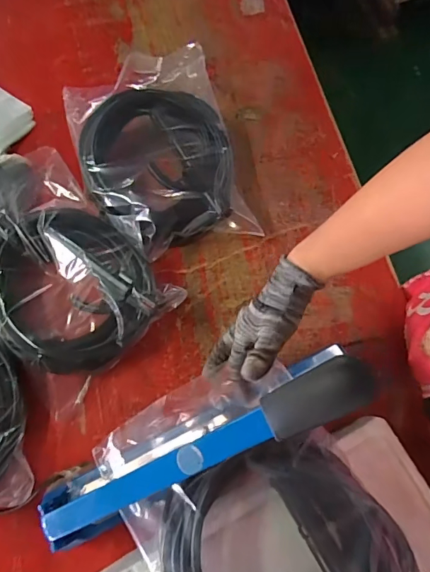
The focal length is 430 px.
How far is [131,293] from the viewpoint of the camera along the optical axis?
1.799 feet

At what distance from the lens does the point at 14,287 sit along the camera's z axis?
1.900ft

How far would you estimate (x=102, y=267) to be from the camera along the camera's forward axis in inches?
21.98

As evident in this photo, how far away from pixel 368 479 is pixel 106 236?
0.433 metres

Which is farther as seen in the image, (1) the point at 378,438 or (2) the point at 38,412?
(2) the point at 38,412

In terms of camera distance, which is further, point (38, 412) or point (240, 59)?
point (240, 59)

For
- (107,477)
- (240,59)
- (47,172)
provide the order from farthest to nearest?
1. (240,59)
2. (47,172)
3. (107,477)

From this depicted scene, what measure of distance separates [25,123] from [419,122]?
58.29 inches

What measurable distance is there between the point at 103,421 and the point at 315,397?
0.324m

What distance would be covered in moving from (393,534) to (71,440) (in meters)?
0.380

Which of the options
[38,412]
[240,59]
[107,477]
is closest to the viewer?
[107,477]

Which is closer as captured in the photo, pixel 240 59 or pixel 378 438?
pixel 378 438

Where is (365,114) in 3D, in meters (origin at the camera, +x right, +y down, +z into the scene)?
(0.566, -0.661, 1.625)

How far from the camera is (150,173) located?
589 millimetres

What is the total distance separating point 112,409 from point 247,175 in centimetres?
38.8

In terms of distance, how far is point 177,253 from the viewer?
0.628 meters

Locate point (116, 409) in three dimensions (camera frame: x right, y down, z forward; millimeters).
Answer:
(-131, 159, 573)

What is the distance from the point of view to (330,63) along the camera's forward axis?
1.497 meters

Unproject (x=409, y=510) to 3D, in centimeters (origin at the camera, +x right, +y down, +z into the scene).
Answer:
(20.2, 23.2, 46.5)

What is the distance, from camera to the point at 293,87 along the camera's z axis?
687 mm

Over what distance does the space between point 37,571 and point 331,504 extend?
1.182 feet

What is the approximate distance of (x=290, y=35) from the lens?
72.5 centimetres

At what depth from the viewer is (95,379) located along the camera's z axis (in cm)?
57.9
